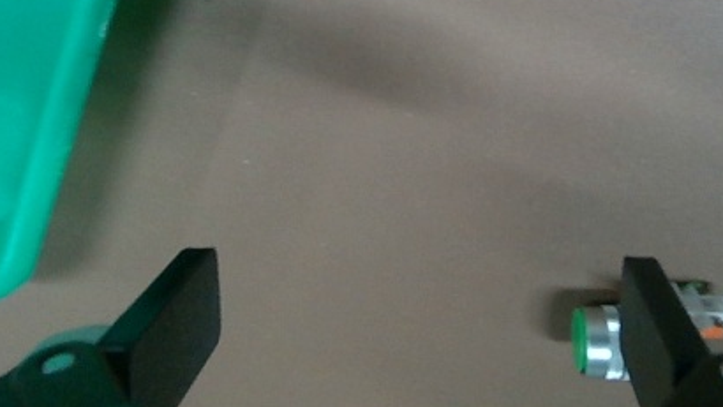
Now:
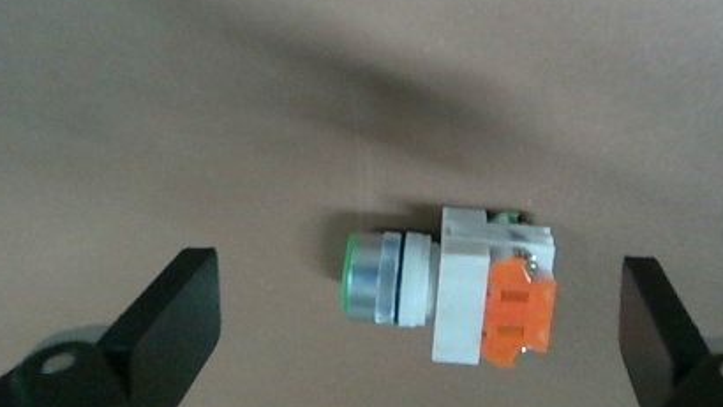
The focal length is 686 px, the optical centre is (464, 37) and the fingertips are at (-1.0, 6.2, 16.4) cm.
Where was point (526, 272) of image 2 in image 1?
out of view
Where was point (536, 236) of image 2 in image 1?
out of view
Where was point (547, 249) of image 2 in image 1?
out of view
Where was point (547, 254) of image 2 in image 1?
out of view
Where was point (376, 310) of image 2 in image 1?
[609, 370]
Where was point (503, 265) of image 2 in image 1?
[708, 333]
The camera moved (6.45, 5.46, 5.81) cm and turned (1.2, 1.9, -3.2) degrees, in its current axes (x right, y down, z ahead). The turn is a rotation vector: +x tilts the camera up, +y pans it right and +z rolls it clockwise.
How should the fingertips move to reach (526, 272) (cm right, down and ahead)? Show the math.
Same point in image 1: out of view, so can't triangulate
Estimated depth ≈ 19.7 cm
Right of the camera = (x − centre x) × depth / focal length = (526 − 464) × 19.7 / 686 = 1.8 cm
Down from the camera = (y − centre y) × depth / focal length = (272 − 37) × 19.7 / 686 = 6.7 cm
From the fingertips = (right, down, depth) − fingertips = (1.8, 6.7, 19.7) − (-1.0, 6.2, 16.4) = (2.8, 0.5, 3.3) cm
Between the fingers? no
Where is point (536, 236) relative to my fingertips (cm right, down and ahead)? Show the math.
Same point in image 1: out of view, so can't triangulate
Estimated depth ≈ 20.7 cm
Right of the camera = (x − centre x) × depth / focal length = (536 − 464) × 20.7 / 686 = 2.2 cm
Down from the camera = (y − centre y) × depth / focal length = (236 − 37) × 20.7 / 686 = 6.0 cm
From the fingertips = (right, down, depth) − fingertips = (2.2, 6.0, 20.7) − (-1.0, 6.2, 16.4) = (3.2, -0.2, 4.3) cm
Between the fingers? no
